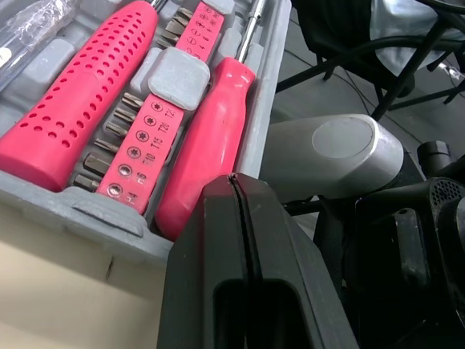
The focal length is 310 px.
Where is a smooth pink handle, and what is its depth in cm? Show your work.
Pixel: (207, 156)
Endpoints: (183, 141), (234, 162)
Size in pixels = sqrt((234 - 183)**2 + (162 - 141)**2) = 55 px
Actual size ~ 2.1 cm
Depth = focal length * actual size / size in pixels = 310 * 2.1 / 55 = 11.8 cm
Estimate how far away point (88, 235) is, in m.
0.092
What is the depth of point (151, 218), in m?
0.107
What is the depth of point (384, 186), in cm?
27.3
